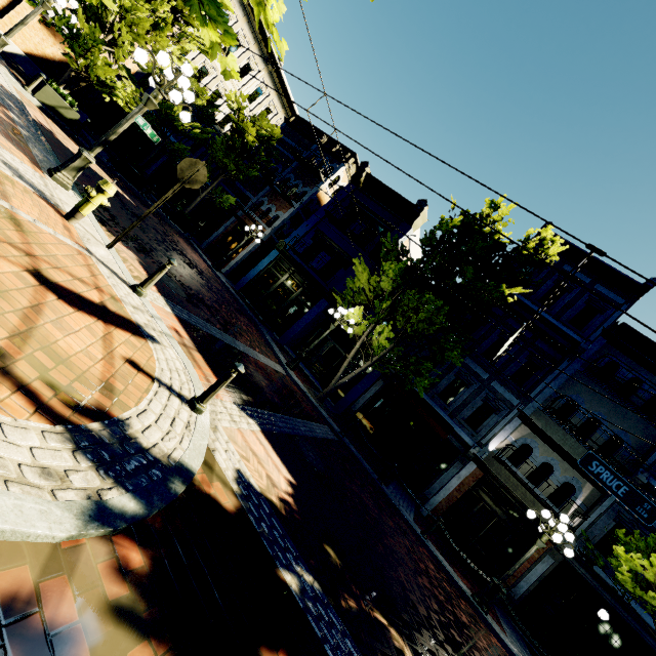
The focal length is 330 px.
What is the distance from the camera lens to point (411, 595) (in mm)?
6125

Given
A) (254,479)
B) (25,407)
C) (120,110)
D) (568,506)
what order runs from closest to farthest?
1. (25,407)
2. (254,479)
3. (568,506)
4. (120,110)

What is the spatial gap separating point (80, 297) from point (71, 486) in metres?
2.77

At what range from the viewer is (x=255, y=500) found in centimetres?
412

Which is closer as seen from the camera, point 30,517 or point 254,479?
point 30,517

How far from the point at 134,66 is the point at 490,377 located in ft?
85.7

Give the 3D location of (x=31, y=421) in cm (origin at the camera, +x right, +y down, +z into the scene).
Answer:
(-213, 67, 236)

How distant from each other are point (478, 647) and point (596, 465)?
193 inches

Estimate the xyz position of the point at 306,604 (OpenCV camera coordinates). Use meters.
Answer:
(-0.22, 2.88, 3.42)

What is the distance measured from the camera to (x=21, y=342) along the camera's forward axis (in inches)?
111

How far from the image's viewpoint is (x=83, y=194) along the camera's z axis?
27.5 ft

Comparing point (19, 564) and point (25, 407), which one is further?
point (25, 407)

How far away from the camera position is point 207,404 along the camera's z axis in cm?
495

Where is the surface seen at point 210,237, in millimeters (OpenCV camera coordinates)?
(-8263, -6387, 23094)

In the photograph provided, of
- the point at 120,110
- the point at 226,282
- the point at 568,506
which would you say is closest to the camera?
the point at 568,506

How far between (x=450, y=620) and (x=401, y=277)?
14.5 metres

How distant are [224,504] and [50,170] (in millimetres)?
7519

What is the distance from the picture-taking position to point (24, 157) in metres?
6.35

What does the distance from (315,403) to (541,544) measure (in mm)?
8189

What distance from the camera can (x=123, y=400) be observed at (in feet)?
11.3

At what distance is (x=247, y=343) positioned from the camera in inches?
443

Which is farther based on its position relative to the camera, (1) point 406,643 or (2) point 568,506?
(2) point 568,506

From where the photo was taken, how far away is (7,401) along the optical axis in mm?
2346
